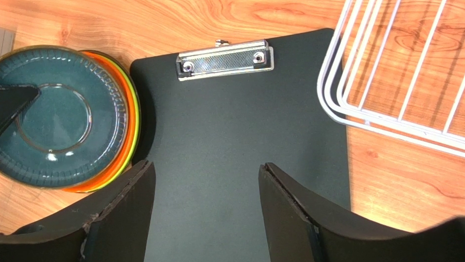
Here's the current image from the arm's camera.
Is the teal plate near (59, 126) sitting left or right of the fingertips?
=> Left
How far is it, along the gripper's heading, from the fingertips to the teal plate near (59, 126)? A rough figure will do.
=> 0.12 m
